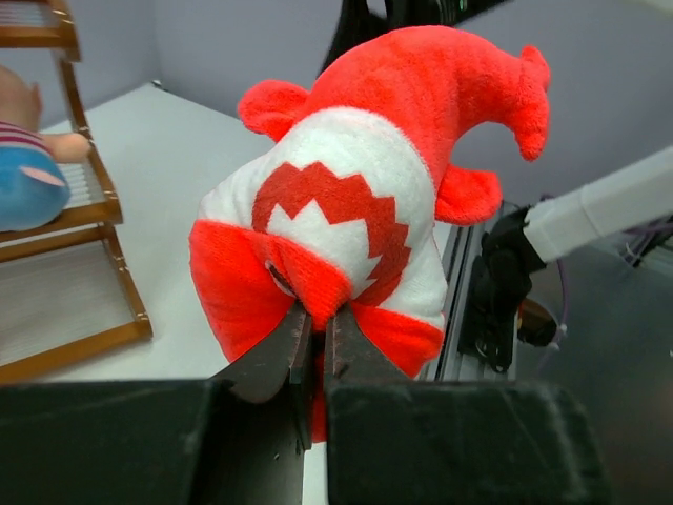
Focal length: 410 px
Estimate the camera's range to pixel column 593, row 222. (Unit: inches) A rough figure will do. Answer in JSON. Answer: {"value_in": 17}
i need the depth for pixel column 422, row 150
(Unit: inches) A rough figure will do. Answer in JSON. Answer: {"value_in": 6}
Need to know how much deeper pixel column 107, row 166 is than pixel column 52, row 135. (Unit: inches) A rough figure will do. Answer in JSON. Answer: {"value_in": 12}
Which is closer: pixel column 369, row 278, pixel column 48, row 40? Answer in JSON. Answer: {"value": "pixel column 369, row 278"}
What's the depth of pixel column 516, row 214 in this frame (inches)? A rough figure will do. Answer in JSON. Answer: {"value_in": 21}
